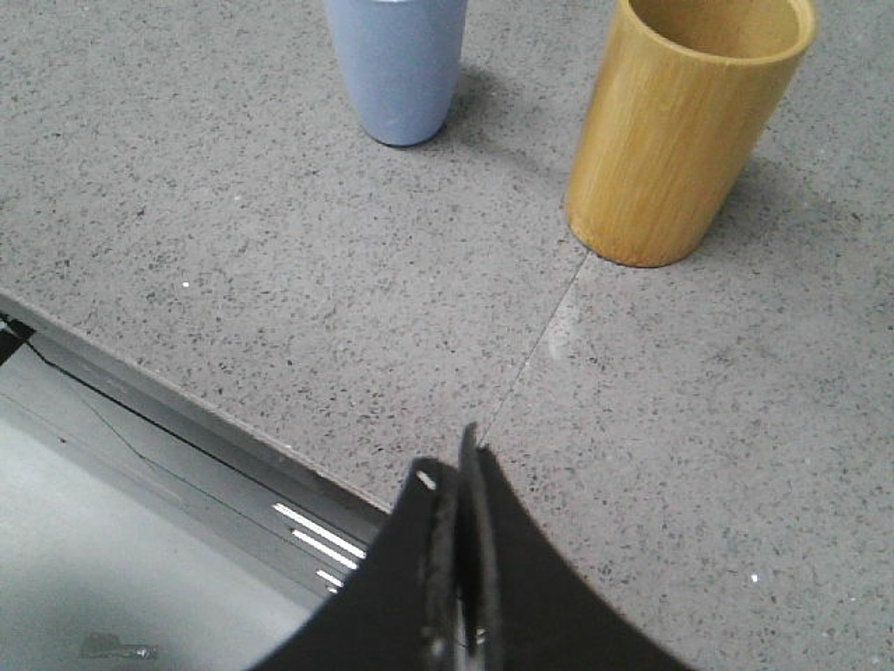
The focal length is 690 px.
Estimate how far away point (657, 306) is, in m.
0.361
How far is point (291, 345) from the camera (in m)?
0.345
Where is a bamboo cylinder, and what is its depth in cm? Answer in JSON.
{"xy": [693, 77], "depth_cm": 27.3}
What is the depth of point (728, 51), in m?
0.331
